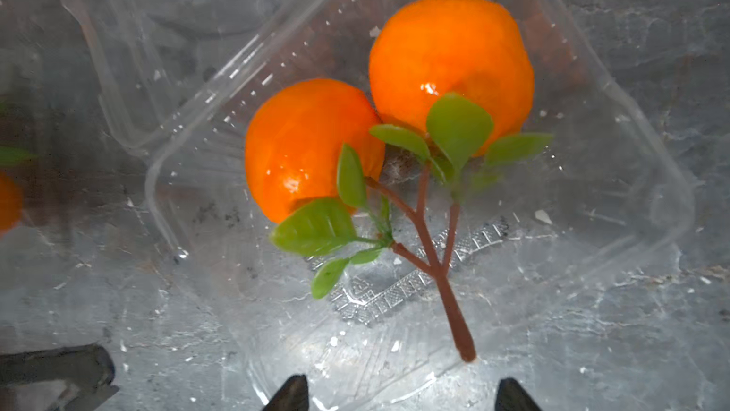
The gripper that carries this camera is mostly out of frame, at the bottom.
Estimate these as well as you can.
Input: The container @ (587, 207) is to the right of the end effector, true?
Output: Yes
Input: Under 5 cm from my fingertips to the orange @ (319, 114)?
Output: No
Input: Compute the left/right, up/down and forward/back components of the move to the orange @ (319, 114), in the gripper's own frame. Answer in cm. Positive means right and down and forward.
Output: (-3.4, -6.4, 6.1)
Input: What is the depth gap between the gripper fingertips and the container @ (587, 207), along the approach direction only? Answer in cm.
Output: 7.5
